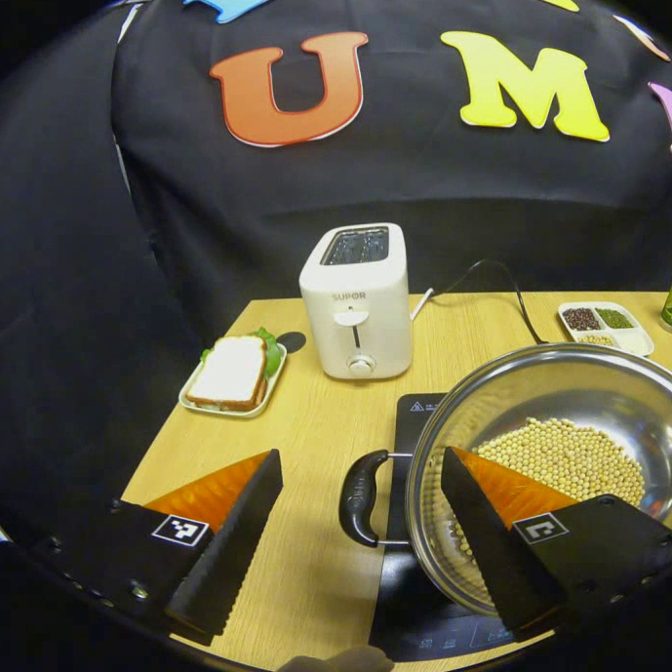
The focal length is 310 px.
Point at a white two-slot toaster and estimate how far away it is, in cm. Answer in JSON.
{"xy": [358, 302], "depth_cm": 32.9}
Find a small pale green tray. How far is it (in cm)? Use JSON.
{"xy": [243, 415], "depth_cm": 35.2}
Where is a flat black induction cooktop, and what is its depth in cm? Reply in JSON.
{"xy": [418, 414], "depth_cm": 25.8}
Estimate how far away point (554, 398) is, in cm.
23.7
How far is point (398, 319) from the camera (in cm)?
34.3
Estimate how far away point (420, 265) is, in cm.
62.0
